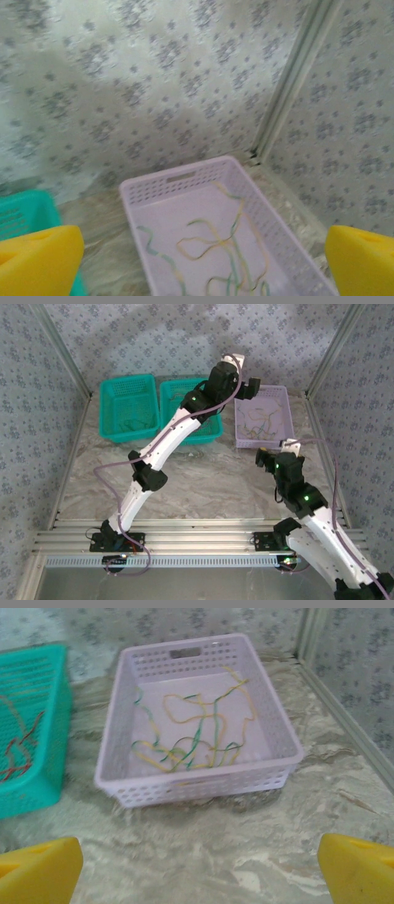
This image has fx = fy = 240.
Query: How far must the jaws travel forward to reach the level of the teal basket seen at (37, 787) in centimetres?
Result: 20 centimetres
